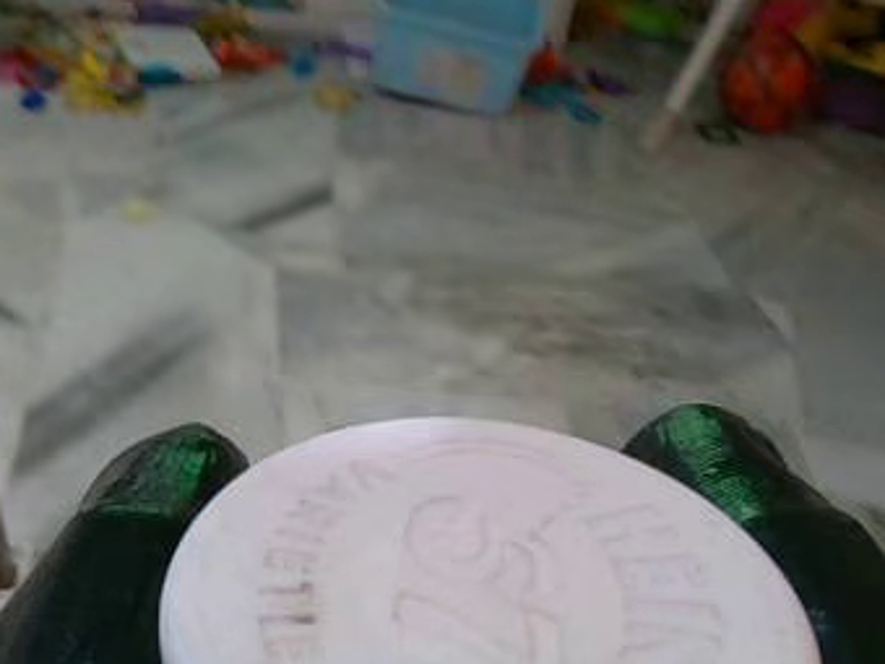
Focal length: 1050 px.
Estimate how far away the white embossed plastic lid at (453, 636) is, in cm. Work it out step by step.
Actual size: about 3.8 cm
Opposite edges: (161, 616), (816, 661)
Size in pixels = sqrt((816 - 161)^2 + (661 - 616)^2) = 657 px
Depth = focal length * actual size / size in pixels = 1050 * 3.8 / 657 = 6.1 cm
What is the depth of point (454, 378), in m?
1.374
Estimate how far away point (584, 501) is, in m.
0.067
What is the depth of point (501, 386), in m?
1.370
